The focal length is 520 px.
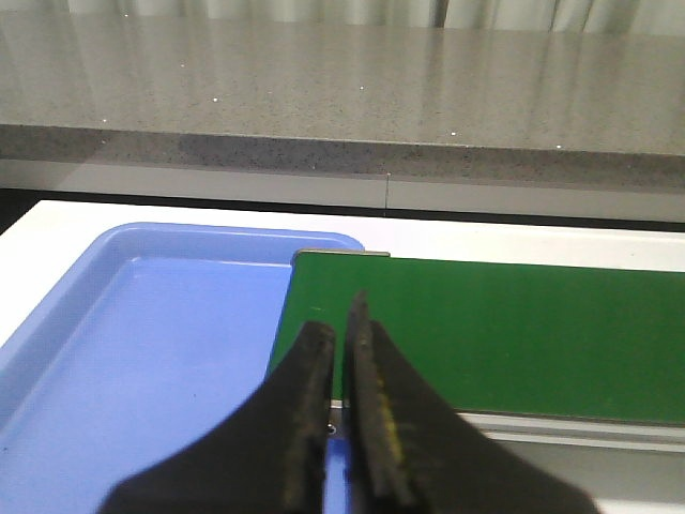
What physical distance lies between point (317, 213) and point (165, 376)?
285mm

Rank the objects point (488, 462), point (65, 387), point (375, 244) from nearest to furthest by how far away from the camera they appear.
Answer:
point (488, 462), point (65, 387), point (375, 244)

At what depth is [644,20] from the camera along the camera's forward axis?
101.4 cm

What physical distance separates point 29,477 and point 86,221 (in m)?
0.332

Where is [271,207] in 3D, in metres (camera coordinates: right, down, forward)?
(-0.087, -0.031, 0.633)

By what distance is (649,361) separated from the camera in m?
0.335

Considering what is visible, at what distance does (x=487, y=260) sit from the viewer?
0.542 metres

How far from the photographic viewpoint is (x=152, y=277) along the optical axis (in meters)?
0.511

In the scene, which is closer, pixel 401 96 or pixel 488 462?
pixel 488 462

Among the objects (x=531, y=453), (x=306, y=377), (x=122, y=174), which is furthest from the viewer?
(x=122, y=174)

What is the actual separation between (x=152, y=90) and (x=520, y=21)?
0.711 m

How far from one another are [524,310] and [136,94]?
557mm

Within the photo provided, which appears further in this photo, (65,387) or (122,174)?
(122,174)

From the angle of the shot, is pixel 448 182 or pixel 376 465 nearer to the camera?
pixel 376 465

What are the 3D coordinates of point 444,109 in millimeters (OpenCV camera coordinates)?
(127, -155, 661)

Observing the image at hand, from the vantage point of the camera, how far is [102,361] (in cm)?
41.6

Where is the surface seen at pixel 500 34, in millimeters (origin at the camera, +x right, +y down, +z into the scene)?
(303, -382, 1019)

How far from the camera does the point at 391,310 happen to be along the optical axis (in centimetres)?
37.8

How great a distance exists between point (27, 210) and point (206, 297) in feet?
1.072

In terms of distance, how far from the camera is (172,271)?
1.706 ft

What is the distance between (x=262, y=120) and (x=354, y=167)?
4.94 inches

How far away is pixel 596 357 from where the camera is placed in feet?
1.110

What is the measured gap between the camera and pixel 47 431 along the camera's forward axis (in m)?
0.360
